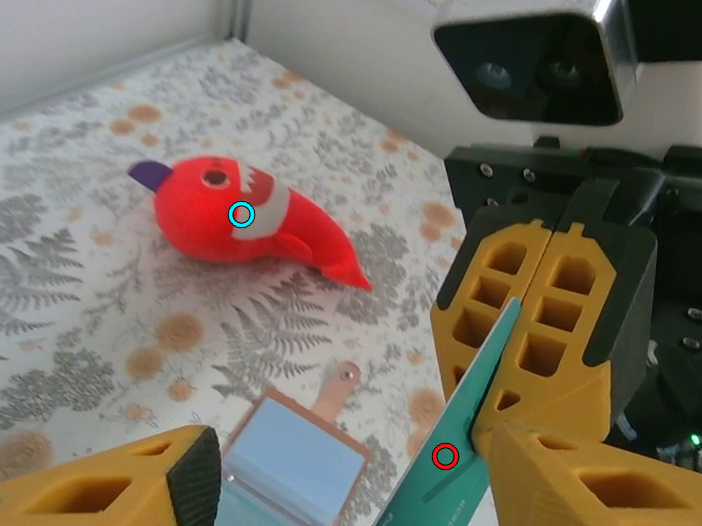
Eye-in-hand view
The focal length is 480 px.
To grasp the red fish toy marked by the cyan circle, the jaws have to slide left.
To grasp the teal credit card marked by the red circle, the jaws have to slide right.
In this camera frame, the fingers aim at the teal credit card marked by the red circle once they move down.
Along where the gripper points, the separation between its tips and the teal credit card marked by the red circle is two centimetres.
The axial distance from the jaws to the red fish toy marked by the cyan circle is thirty-three centimetres.
